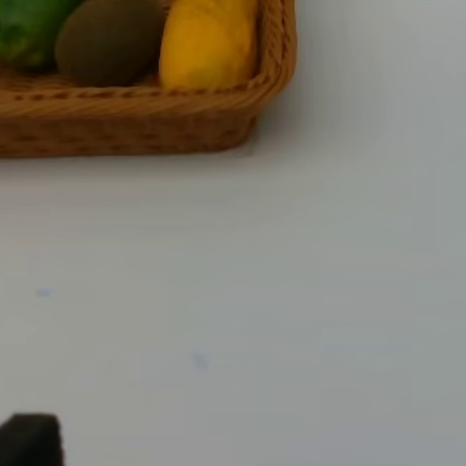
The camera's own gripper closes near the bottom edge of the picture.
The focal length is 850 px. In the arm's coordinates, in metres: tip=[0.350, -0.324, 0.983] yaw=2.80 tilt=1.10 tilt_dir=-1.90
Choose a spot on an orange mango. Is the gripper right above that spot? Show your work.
Orange mango: pixel (210, 30)
Going straight down, the gripper lands: below the image
Offset right in the image ~ -0.073 m
Offset up in the image ~ 0.376 m
Image right, in the arm's axes = (cos(yaw), sin(yaw)) = (cos(2.80), sin(2.80)) = (-0.942, 0.335)
Image up, in the arm's axes = (-sin(yaw), cos(yaw)) = (-0.335, -0.942)
Move = offset right * image right + offset up * image up = -0.073 * (-0.942, 0.335) + 0.376 * (-0.335, -0.942) = (-0.057, -0.379) m
Goal = tip + move = (0.350, -0.324) + (-0.057, -0.379) = (0.293, -0.703) m
Length of the move = sqrt((-0.057)**2 + (-0.379)**2) = 0.383 m
Lined up (within 0.02 m)? 0.383 >= 0.02, so no
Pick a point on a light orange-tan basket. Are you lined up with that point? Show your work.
Light orange-tan basket: pixel (68, 125)
Going straight down, the gripper lands: below the image
Offset right in the image ~ -0.155 m
Offset up in the image ~ 0.319 m
Image right, in the arm's axes = (cos(yaw), sin(yaw)) = (cos(2.80), sin(2.80)) = (-0.942, 0.335)
Image up, in the arm's axes = (-sin(yaw), cos(yaw)) = (-0.335, -0.942)
Move = offset right * image right + offset up * image up = -0.155 * (-0.942, 0.335) + 0.319 * (-0.335, -0.942) = (0.039, -0.352) m
Goal = tip + move = (0.350, -0.324) + (0.039, -0.352) = (0.389, -0.676) m
Length of the move = sqrt(0.039**2 + (-0.352)**2) = 0.354 m
Lined up (within 0.02 m)? 0.354 >= 0.02, so no
